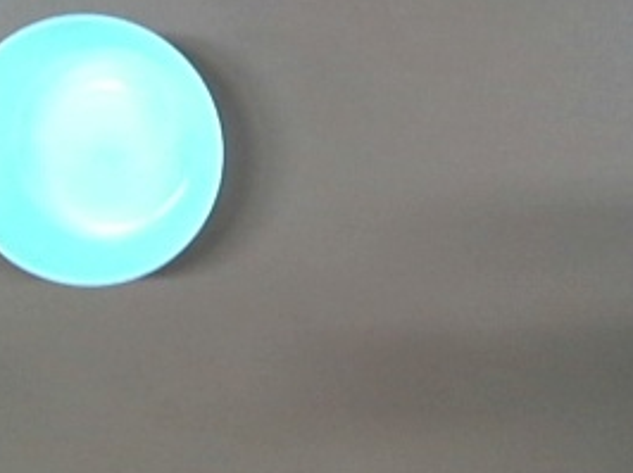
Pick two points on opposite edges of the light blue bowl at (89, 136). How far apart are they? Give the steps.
True size ≈ 12.2 cm
Edge pixels: (88, 15), (88, 286)
Apparent size = 286 - 15 = 271 px
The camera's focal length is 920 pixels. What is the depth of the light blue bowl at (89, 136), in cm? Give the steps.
Depth = focal length × true size / apparent size = 920 × 12.2 / 271 = 41.4 cm
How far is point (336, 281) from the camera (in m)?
0.457
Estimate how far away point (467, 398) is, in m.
0.464
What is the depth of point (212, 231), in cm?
45.4
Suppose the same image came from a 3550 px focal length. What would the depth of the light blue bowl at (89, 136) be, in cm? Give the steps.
Depth = focal length × true size / apparent size = 3550 × 12.2 / 271 = 159.8 cm
